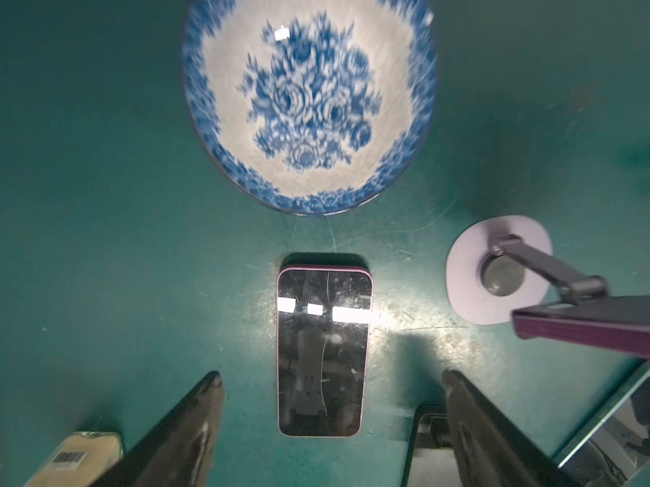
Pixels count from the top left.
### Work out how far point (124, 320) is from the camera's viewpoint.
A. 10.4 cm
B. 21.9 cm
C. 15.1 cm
B

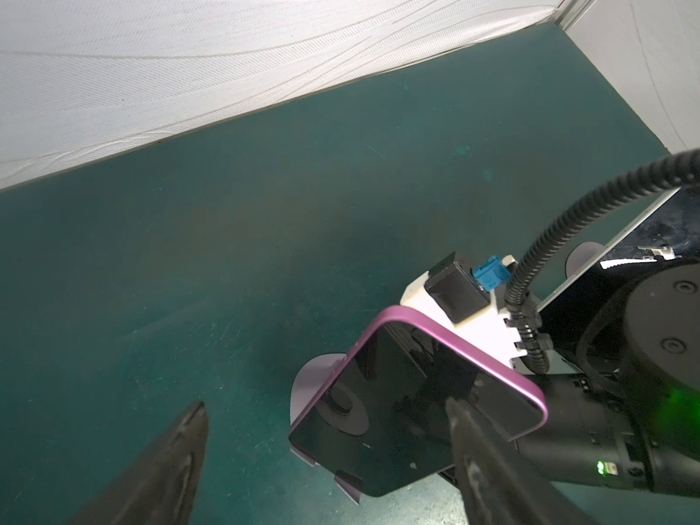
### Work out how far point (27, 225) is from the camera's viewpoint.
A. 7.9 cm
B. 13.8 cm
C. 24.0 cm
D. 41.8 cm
C

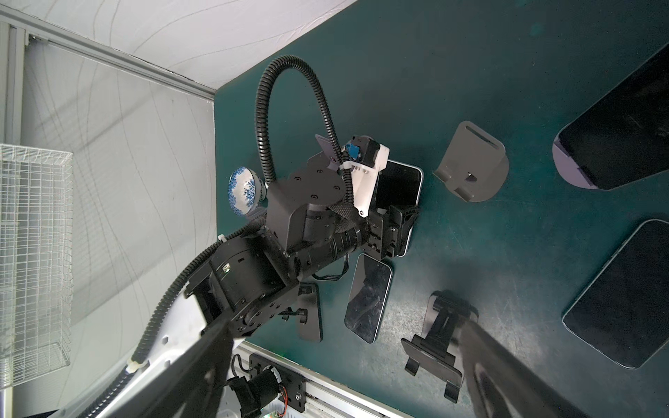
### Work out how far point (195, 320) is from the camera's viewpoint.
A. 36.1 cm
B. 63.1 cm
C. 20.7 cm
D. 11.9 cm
C

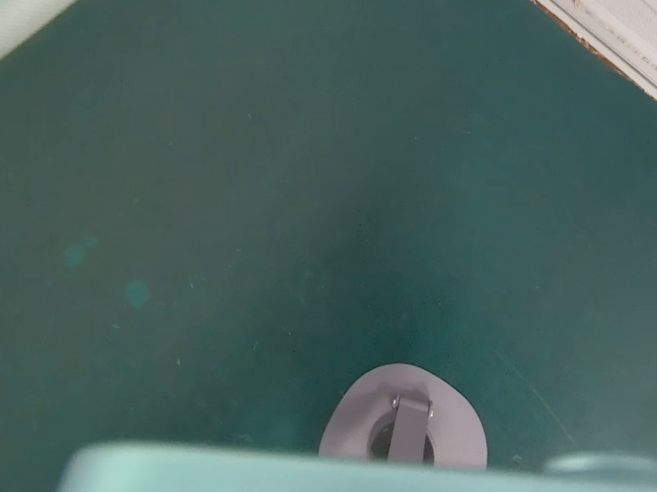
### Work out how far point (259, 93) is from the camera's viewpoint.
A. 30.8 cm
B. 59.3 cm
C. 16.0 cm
A

